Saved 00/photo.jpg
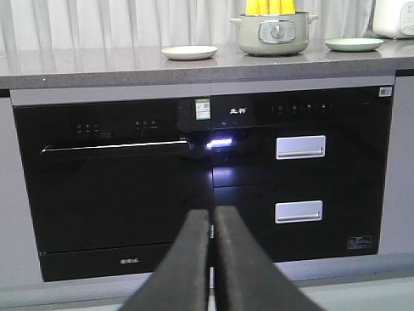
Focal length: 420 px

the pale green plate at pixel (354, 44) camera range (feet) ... 4.6
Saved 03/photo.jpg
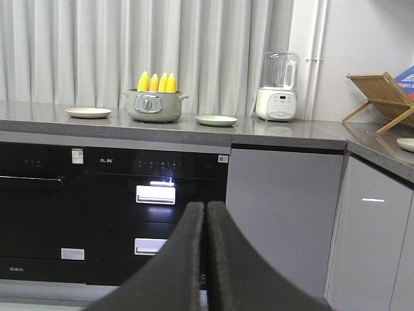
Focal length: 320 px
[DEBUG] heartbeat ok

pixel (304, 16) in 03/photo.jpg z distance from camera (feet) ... 5.9
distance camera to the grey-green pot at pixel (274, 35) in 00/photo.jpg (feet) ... 4.4
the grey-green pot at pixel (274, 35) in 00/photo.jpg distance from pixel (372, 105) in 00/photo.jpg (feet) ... 1.3
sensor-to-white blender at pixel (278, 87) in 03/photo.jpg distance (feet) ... 5.6
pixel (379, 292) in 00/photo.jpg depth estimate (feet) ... 5.0
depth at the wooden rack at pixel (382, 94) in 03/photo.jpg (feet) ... 5.2
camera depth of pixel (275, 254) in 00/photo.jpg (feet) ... 5.0
